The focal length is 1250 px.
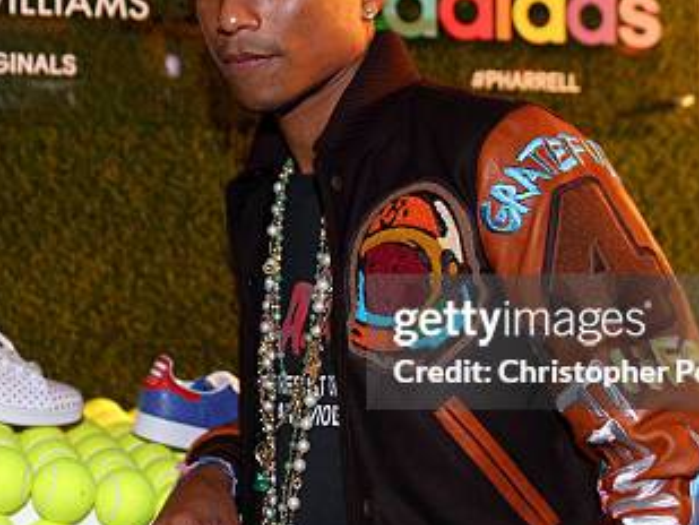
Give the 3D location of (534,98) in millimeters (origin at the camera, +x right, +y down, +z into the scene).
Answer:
(504, -449, 3442)

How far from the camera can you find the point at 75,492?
1980mm

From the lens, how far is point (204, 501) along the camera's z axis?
5.73ft

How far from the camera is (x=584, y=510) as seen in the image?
1.50 meters

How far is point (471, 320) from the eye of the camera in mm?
1498

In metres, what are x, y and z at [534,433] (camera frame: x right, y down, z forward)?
(0.21, 0.20, 1.49)

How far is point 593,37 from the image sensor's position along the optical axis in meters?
3.49

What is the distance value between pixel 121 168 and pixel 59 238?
238 millimetres

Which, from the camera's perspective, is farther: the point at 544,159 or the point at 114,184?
the point at 114,184

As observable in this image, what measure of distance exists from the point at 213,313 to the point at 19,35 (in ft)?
2.87

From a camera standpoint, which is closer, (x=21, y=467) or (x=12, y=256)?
(x=21, y=467)

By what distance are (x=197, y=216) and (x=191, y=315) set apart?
0.85ft

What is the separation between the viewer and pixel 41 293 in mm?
3112

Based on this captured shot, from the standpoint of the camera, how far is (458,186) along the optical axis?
1504 millimetres

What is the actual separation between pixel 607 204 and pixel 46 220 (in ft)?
6.55

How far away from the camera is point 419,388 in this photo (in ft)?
4.94

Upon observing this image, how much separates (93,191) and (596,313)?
2027 millimetres

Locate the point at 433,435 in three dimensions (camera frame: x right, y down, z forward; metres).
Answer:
(0.10, 0.20, 1.48)

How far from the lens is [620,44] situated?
3521 mm

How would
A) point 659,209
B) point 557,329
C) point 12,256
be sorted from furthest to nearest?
point 659,209 > point 12,256 > point 557,329

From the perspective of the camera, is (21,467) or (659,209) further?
(659,209)

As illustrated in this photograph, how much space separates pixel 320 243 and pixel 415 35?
168cm

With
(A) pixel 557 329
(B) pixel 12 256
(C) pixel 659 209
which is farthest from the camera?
(C) pixel 659 209
